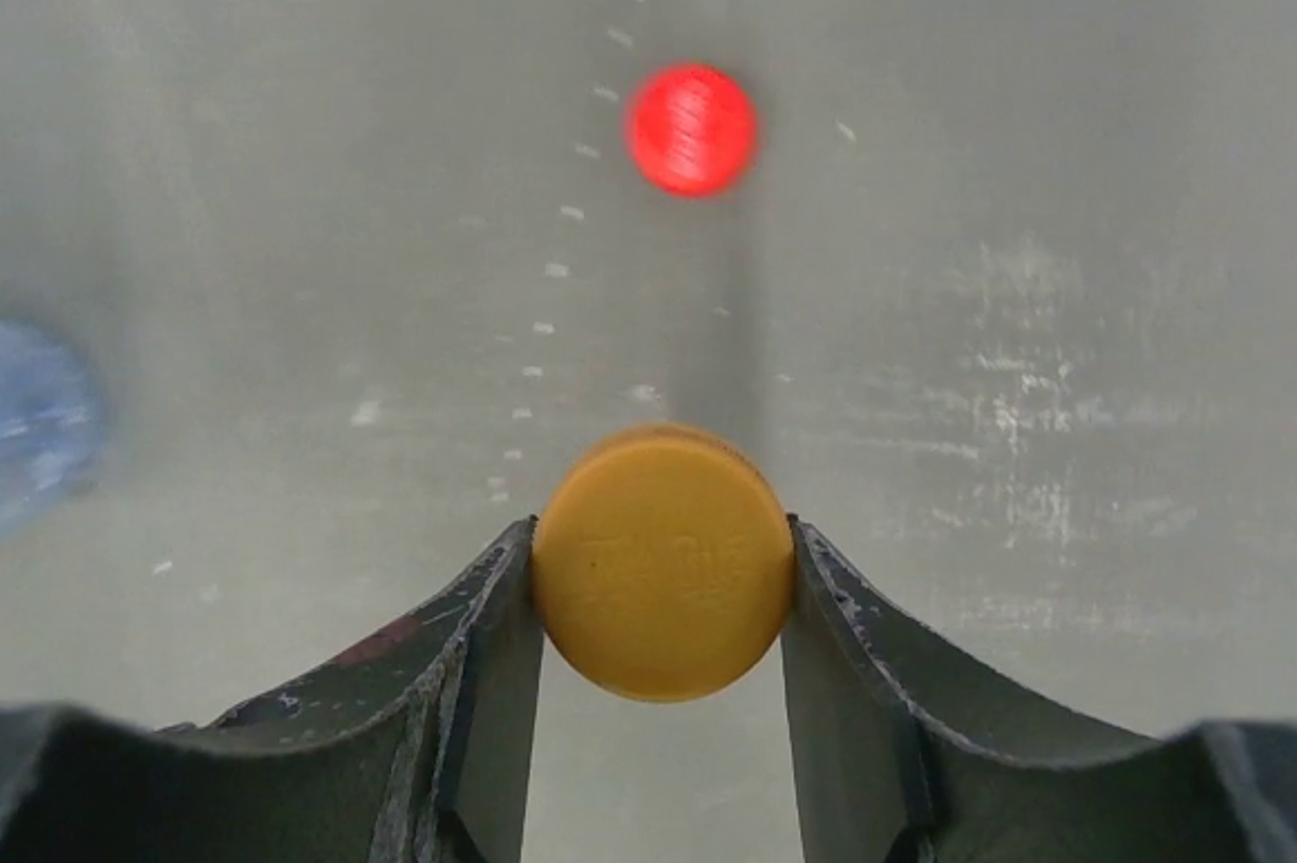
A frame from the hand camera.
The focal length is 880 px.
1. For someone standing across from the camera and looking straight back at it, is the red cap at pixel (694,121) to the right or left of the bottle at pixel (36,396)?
left
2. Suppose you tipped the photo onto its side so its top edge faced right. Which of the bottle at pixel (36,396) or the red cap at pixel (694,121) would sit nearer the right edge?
the red cap
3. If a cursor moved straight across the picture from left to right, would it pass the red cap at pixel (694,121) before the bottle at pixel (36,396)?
no
